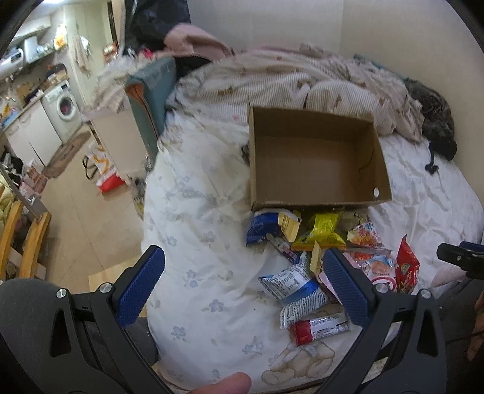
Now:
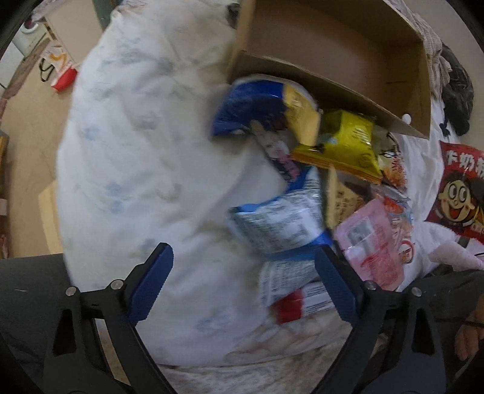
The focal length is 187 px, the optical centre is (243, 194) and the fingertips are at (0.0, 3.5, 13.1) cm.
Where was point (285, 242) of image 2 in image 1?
[288, 289]
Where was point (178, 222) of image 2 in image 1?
[232, 290]
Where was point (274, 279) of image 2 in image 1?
[287, 312]
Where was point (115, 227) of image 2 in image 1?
[193, 294]
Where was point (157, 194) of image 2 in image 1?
[218, 276]
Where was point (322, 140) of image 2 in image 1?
[305, 235]
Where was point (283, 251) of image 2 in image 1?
[289, 295]
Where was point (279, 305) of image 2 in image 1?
[294, 330]
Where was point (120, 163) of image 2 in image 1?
[195, 260]
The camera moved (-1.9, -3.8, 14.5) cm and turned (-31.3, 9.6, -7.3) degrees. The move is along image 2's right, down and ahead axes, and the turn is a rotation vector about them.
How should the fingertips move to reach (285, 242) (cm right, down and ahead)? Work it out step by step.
In image 1: (288, 289)
Lens distortion: too large to triangulate
Depth by eye ≈ 12.9 cm
Right of the camera ≈ 3.0 cm
Down from the camera ≈ 3.5 cm
From the fingertips = (right, down, depth) - fingertips = (3.0, 3.5, 12.9) - (0.0, 3.5, 13.1) = (3.0, 0.0, -0.2) cm
If I closed now, would that point be between the fingertips? maybe
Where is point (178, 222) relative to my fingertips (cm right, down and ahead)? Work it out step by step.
In image 1: (232, 290)
Lens distortion: too large to triangulate
Depth by eye ≈ 15.8 cm
Right of the camera ≈ -5.8 cm
Down from the camera ≈ 2.5 cm
From the fingertips = (right, down, depth) - fingertips = (-5.8, 2.5, 15.8) - (0.0, 3.5, 13.1) = (-5.8, -1.0, 2.7) cm
If I closed now, would that point be between the fingertips? no
